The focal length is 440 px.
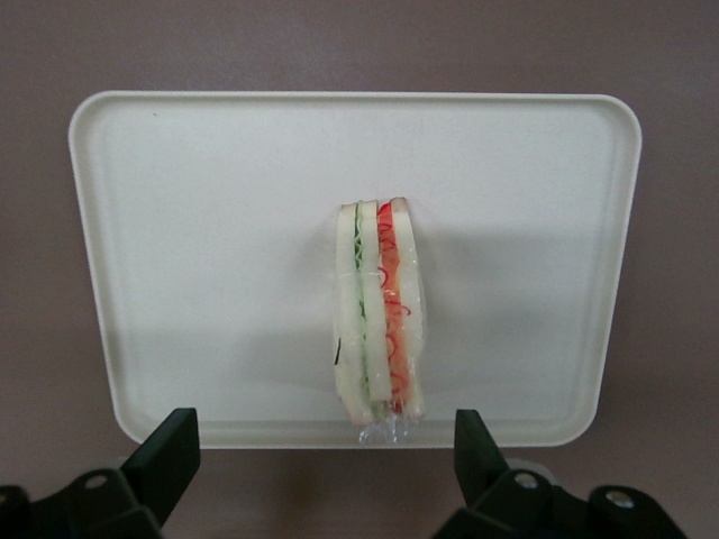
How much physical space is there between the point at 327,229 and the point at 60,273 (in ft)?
0.656

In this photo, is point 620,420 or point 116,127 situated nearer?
point 116,127

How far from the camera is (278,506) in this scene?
37.6 cm

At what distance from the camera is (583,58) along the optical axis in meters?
0.284

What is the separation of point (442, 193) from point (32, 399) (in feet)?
1.172

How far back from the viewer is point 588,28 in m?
0.279

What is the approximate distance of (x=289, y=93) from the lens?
0.932 feet

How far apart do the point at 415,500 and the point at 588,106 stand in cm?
33.7

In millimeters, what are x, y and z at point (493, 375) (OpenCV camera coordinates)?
(104, 79, 343)

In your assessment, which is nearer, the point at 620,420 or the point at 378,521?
the point at 620,420

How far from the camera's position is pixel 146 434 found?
0.348 m

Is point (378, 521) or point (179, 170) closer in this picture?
point (179, 170)

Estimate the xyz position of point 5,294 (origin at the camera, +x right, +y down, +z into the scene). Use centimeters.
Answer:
(-26.5, 1.4, 32.2)

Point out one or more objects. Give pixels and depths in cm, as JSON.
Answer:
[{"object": "cream rectangular tray", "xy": [202, 226], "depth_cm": 30.9}]

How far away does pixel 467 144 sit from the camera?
297 millimetres

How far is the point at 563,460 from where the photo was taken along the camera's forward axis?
14.41 inches

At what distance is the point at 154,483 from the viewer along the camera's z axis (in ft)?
0.384

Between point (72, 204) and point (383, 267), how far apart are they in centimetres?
22.5
